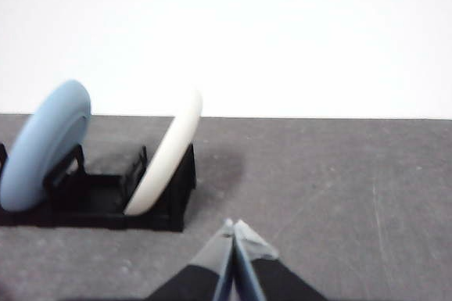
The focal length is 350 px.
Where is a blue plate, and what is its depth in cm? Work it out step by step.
Pixel: (57, 127)
Edge pixels: (3, 208), (83, 87)
Size in pixels = √((83 − 3)² + (208 − 87)²) = 145 px
Physical size ≈ 18.0 cm
Depth = focal length × physical size / size in pixels = 350 × 18.0 / 145 = 43.4 cm
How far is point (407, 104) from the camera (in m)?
0.777
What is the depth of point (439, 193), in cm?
53.9
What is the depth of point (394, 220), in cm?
48.6
